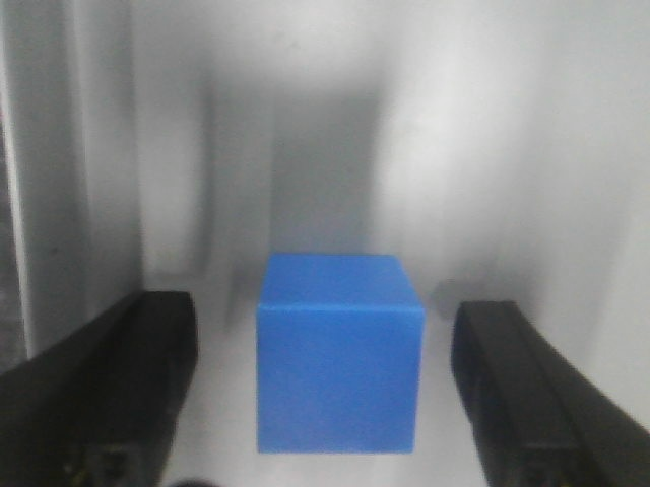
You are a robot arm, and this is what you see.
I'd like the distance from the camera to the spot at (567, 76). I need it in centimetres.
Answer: About 12.2 cm.
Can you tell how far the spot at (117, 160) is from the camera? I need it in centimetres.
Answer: 12.2 cm, roughly.
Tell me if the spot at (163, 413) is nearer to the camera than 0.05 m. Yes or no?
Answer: No.
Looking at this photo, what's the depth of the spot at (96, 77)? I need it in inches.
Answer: About 4.6 in from the camera.
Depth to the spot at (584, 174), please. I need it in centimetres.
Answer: 12.9 cm from the camera.
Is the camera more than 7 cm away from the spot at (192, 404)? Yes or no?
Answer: Yes.
